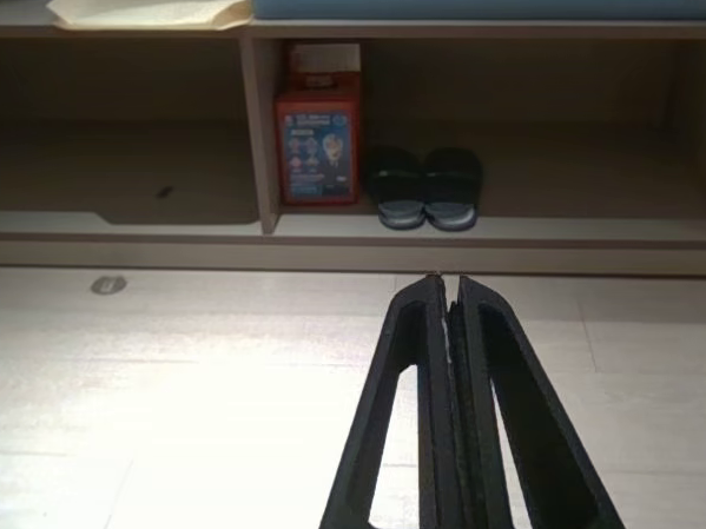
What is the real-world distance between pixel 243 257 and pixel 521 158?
1.955 ft

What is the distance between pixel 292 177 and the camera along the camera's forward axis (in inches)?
54.81

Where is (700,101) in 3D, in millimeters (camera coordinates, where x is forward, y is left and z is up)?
(1457, -662, 308)

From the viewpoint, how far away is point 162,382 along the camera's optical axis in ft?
3.737

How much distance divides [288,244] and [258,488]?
0.500 m

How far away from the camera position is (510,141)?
5.310 feet

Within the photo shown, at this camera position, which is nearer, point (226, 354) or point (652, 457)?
point (652, 457)

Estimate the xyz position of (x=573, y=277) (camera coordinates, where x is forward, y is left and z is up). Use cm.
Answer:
(133.8, -39.0, -2.3)

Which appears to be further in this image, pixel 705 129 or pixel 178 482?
pixel 705 129

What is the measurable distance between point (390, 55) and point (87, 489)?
108.9cm

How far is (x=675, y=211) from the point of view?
1.365 meters

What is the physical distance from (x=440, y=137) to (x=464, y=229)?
374 millimetres

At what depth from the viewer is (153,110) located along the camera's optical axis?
5.792ft

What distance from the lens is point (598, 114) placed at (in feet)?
5.519

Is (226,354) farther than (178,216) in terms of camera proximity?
No

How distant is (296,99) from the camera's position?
133.7cm

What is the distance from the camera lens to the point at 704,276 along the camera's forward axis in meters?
1.323

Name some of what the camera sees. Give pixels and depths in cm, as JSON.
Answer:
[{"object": "shoe shelf", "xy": [259, 138], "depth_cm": 125.3}]
